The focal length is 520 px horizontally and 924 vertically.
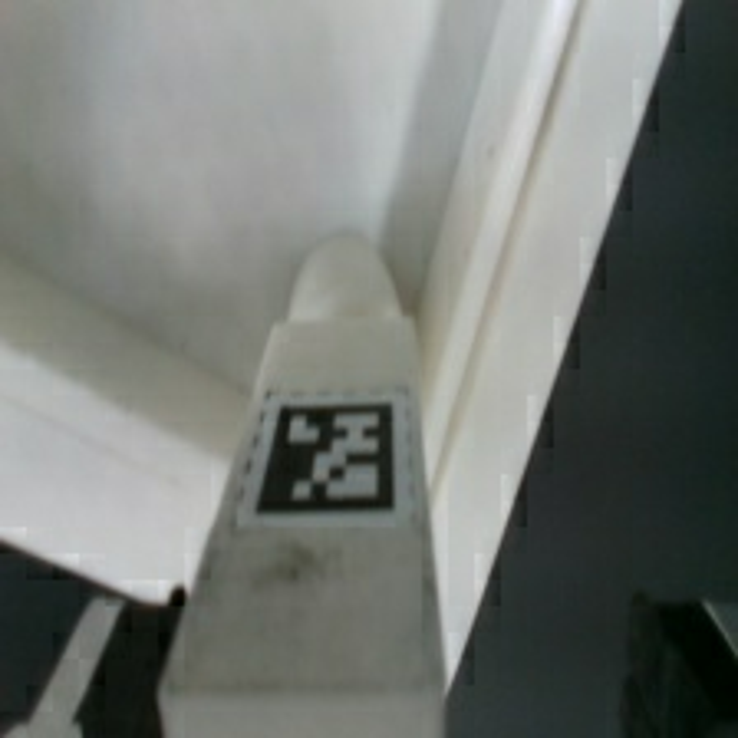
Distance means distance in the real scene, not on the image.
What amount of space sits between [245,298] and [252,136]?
0.03m

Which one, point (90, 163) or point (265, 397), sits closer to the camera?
point (265, 397)

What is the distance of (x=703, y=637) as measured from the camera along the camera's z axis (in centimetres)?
7.4

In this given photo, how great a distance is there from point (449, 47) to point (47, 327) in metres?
0.11

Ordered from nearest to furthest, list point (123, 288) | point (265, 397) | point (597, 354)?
point (265, 397)
point (123, 288)
point (597, 354)

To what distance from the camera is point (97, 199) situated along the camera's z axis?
0.441ft

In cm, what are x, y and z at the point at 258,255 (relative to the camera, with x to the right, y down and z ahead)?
(-3.2, -1.7, 14.4)

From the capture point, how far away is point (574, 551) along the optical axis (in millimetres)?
186

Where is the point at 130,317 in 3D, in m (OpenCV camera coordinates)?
(-0.066, -0.007, 0.142)

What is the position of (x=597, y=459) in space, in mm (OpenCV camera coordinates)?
(77, 19, 180)

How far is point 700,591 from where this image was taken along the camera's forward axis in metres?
0.20

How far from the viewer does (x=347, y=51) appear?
5.37 inches

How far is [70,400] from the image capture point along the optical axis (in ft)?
0.39

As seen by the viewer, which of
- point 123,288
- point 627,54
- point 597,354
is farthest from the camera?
point 597,354

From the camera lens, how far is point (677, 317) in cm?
17.2

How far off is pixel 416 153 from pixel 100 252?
0.09 metres

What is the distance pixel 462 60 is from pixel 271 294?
64 mm

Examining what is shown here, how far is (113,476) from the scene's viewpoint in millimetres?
123

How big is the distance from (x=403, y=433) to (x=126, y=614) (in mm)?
44

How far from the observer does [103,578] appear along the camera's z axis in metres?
0.13

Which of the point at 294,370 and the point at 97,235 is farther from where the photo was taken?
the point at 97,235

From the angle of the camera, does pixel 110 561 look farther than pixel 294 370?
Yes

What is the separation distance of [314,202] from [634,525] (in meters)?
0.13
